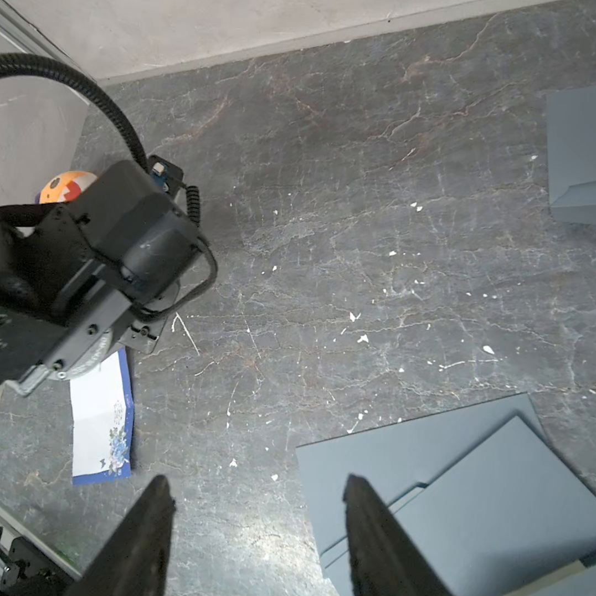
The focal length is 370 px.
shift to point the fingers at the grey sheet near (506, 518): 197 millimetres to the right; 209 millimetres down
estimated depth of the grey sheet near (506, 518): 303 millimetres
